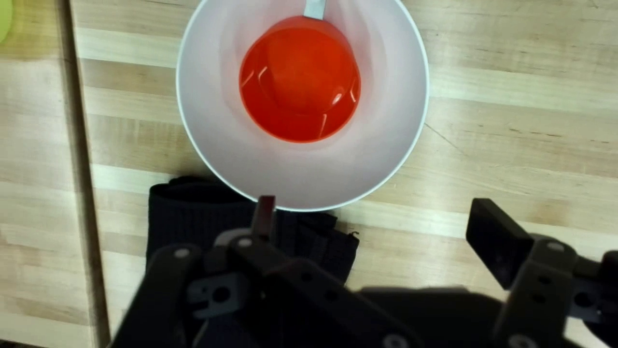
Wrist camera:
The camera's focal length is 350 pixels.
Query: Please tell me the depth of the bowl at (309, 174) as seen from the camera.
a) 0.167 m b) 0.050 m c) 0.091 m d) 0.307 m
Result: d)
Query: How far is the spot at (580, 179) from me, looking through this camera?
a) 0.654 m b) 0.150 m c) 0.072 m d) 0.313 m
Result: d)
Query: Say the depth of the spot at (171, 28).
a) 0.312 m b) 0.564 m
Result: a)
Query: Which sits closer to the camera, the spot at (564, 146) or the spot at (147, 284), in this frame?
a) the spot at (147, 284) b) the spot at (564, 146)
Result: a)
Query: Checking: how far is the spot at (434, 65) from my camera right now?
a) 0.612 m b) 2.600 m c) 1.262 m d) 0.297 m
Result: d)
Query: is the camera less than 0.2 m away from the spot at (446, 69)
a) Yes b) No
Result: b)
